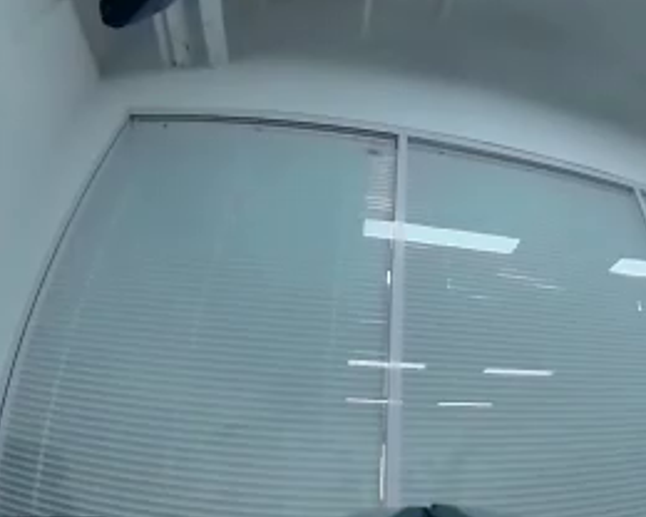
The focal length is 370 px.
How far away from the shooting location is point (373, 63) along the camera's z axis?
5.511 feet

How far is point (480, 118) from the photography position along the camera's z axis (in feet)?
4.821

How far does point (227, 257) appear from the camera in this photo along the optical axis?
111.4 centimetres

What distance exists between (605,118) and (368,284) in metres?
1.604

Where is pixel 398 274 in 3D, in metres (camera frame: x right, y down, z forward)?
(0.212, 0.043, 1.053)

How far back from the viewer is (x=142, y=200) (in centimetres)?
125.5

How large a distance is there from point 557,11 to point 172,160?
2158mm

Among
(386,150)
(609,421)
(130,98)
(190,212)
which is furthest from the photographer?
(130,98)

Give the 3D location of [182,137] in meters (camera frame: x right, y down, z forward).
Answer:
(-0.526, -0.448, 1.421)

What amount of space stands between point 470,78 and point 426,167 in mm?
717

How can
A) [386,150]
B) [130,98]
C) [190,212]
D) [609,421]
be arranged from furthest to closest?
1. [130,98]
2. [386,150]
3. [190,212]
4. [609,421]

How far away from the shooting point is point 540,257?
1.078 metres

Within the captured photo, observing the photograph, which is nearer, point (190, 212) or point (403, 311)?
point (403, 311)

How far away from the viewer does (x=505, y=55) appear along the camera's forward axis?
1.799 m

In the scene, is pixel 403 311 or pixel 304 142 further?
pixel 304 142

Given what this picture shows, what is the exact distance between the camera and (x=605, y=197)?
4.069 ft

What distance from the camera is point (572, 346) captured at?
90.0 centimetres

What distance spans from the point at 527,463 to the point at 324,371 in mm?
572

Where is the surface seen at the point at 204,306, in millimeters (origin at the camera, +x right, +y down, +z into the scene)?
(-321, 124, 1029)

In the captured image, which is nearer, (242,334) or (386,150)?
(242,334)

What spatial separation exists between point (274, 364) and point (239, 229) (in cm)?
43.7

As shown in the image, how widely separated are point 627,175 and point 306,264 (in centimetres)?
144.4

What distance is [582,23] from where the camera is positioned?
1744 millimetres
